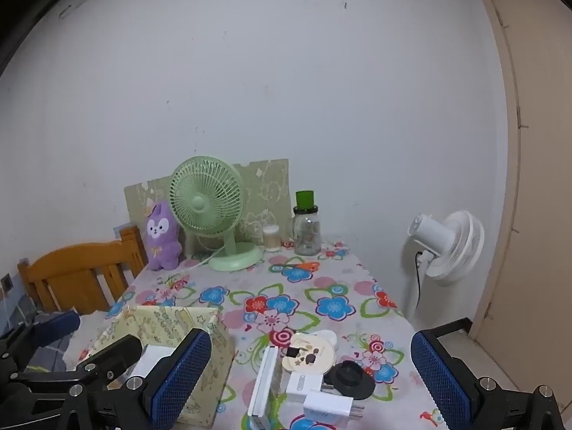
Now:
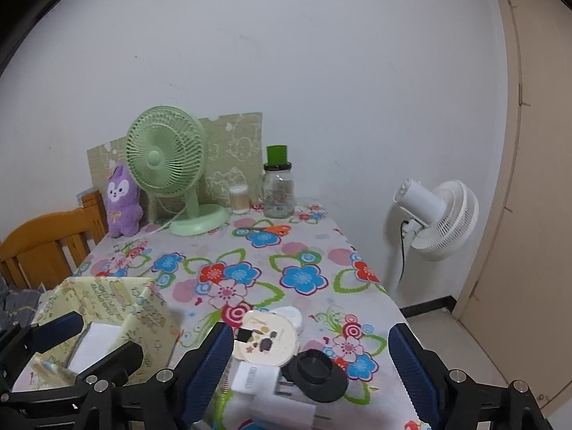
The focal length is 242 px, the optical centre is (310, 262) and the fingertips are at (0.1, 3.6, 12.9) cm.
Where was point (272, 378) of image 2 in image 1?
[317, 383]
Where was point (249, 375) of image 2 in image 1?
[299, 382]
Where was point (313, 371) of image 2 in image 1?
[349, 377]
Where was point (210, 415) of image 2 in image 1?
[268, 414]
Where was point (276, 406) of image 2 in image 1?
[321, 403]
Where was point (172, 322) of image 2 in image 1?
[230, 344]
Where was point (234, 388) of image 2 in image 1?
[288, 392]
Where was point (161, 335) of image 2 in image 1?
[224, 354]
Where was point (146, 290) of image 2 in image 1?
[214, 318]
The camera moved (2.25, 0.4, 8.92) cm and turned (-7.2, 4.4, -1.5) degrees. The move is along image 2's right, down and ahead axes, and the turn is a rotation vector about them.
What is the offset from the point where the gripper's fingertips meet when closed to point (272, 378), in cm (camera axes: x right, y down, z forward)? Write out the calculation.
Match in image 1: (317, 383)
Lens distortion: too large to triangulate
Depth ≈ 22.6 cm
Right of the camera ≈ -3.9 cm
Down from the camera ≈ 12.0 cm
Offset = (right, down, depth) - fingertips = (-3.9, 12.0, 22.6) - (0.1, 3.6, 12.9) = (-4.0, 8.4, 9.7) cm
Between the fingers? no
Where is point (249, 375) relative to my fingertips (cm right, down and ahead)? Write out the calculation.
Match in image 1: (299, 382)
Lens distortion: too large to triangulate
Depth ≈ 22.8 cm
Right of the camera ≈ -6.3 cm
Down from the camera ≈ 11.9 cm
Offset = (right, down, depth) - fingertips = (-6.3, 11.9, 22.8) - (0.1, 3.6, 12.9) = (-6.4, 8.3, 9.9) cm
Between the fingers? no
